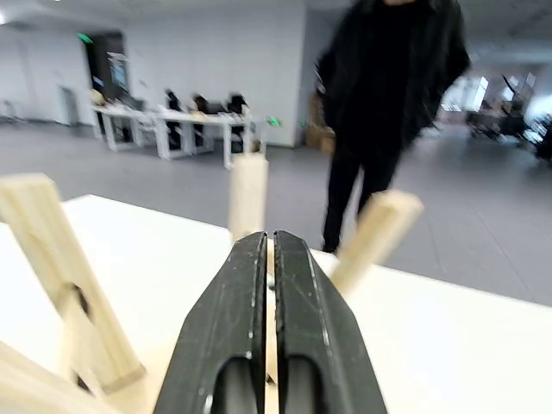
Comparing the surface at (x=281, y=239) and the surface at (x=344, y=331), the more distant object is the surface at (x=281, y=239).
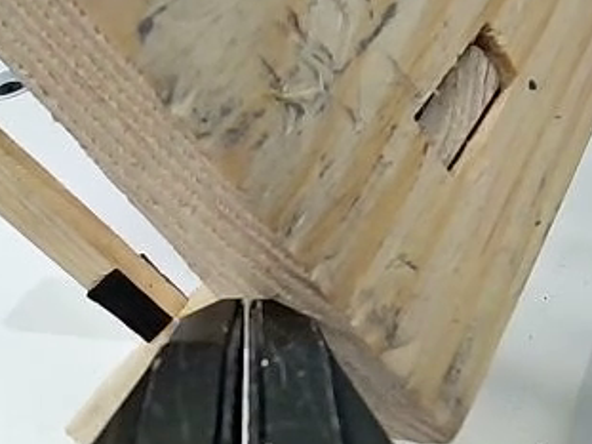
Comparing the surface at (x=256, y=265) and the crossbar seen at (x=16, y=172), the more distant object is the crossbar seen at (x=16, y=172).
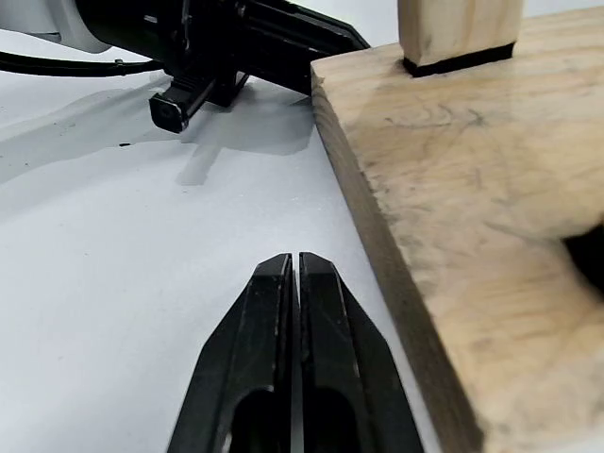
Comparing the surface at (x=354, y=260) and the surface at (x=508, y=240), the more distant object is the surface at (x=354, y=260).
